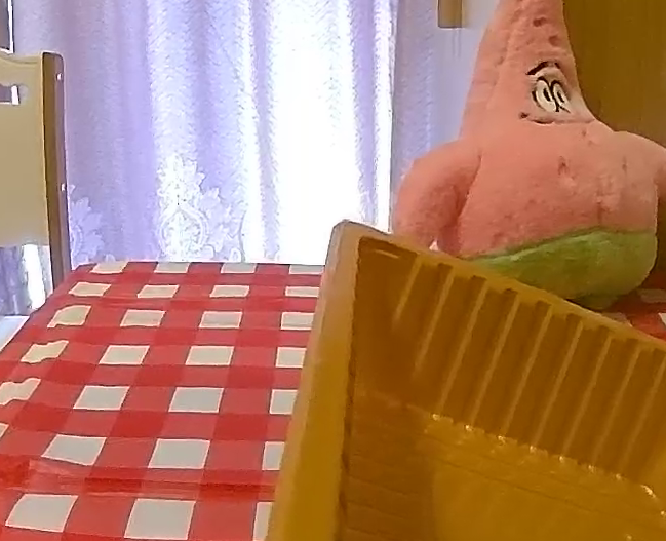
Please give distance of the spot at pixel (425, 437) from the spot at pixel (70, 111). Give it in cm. 131
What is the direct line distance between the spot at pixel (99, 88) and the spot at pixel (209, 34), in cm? 24
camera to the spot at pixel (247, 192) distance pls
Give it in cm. 150
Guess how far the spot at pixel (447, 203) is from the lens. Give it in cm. 51
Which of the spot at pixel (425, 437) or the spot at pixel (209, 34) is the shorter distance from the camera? spot at pixel (425, 437)
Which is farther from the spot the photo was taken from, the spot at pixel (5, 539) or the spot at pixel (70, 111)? spot at pixel (70, 111)
